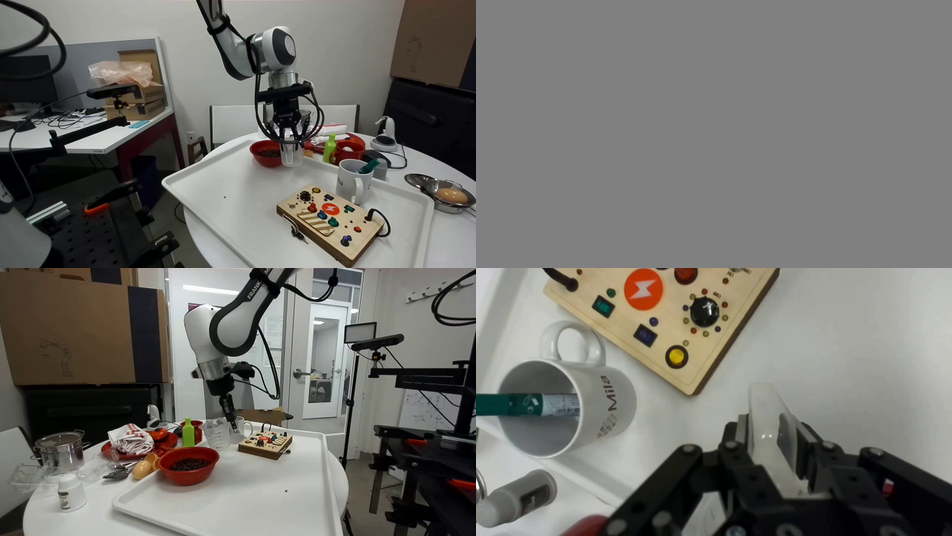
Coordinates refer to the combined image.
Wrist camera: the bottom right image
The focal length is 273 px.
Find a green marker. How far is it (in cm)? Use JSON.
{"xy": [528, 404], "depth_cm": 24.0}
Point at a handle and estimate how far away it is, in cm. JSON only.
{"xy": [764, 417], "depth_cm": 17.3}
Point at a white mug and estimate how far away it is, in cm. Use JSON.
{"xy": [595, 390], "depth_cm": 24.8}
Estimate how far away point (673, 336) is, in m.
0.28
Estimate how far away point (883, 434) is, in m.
0.28
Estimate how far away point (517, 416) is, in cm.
24.9
